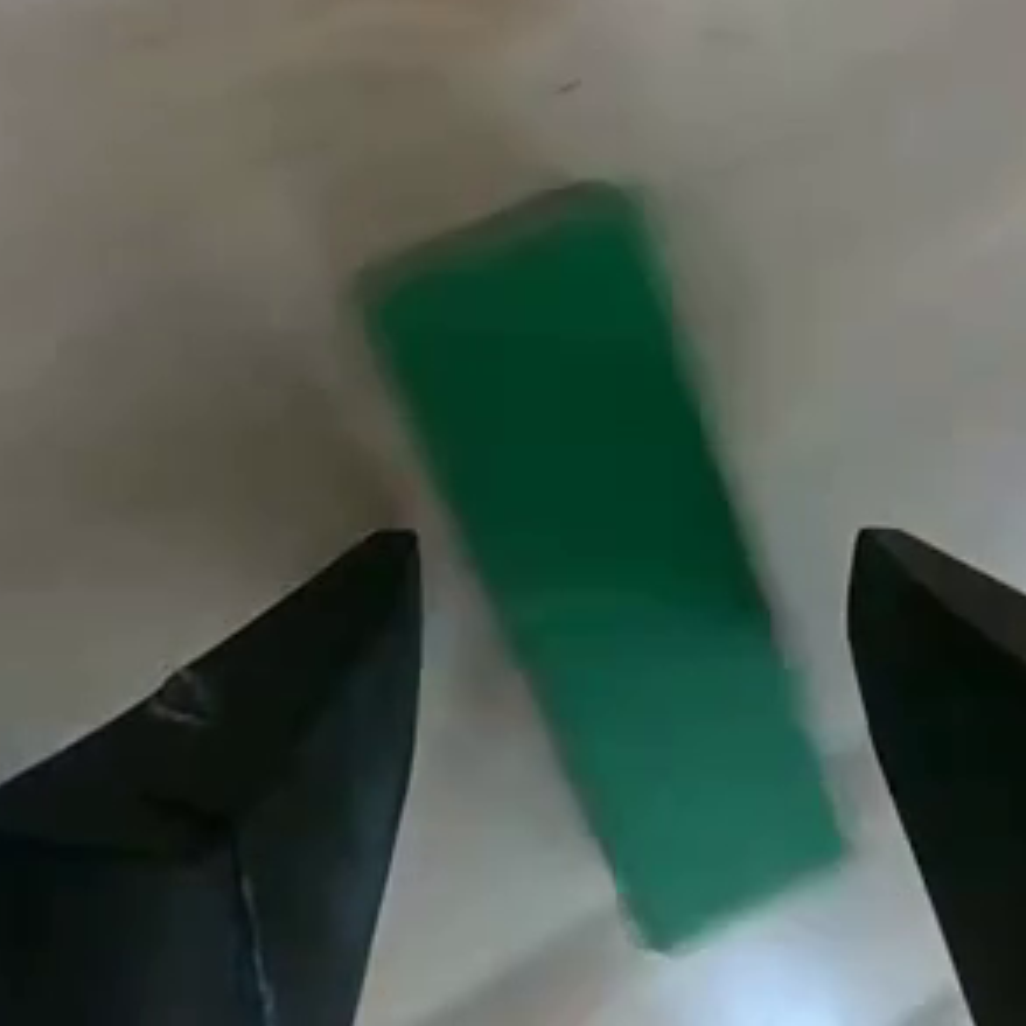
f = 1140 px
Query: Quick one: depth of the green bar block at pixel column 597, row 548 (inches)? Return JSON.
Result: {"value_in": 4.2}
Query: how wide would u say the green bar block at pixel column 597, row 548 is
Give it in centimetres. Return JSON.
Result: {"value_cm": 2.4}
